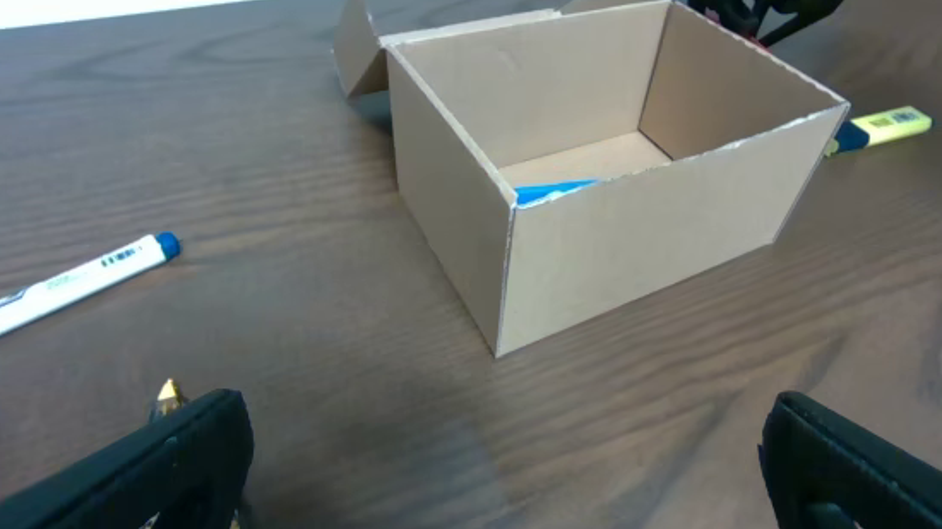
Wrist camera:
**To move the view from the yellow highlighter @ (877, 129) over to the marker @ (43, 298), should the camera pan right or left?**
left

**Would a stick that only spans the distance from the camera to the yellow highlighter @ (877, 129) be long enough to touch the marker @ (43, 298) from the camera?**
yes

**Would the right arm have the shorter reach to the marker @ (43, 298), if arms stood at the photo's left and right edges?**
no

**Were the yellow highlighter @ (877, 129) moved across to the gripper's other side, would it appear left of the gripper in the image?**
yes

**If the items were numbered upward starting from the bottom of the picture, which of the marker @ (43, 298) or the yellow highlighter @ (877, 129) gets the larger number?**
the yellow highlighter

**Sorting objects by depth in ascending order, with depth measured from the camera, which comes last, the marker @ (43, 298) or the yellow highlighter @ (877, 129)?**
the yellow highlighter

